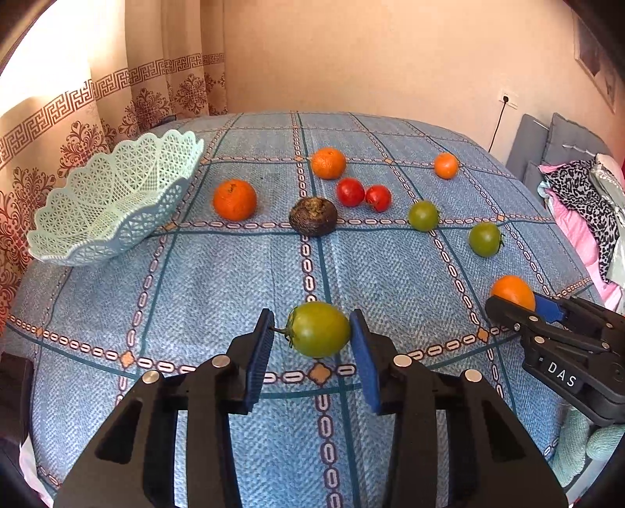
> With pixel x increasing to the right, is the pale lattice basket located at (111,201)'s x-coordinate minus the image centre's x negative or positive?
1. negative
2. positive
1
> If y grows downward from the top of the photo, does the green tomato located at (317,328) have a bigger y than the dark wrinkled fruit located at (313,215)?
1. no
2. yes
2
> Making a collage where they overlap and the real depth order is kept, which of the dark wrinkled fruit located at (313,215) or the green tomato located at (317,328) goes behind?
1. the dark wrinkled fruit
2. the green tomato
1
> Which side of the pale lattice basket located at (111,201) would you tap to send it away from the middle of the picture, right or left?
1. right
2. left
1
